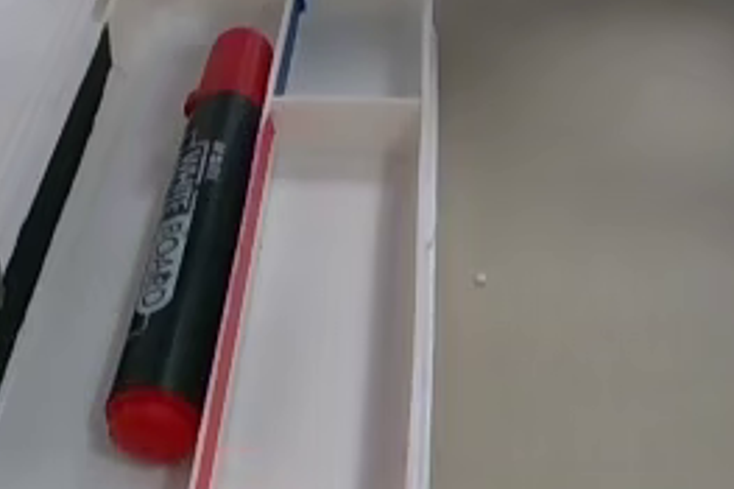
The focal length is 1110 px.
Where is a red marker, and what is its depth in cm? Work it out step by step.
Pixel: (182, 286)
Edges: (156, 235), (235, 256)
Size in pixels = √((235 - 156)² + (256 - 235)²) = 82 px
True size ≈ 1.6 cm
Depth = focal length · true size / size in pixels = 1110 · 1.6 / 82 = 21.7 cm
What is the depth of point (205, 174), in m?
0.23
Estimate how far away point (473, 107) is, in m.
0.26
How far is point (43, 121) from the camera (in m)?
0.22
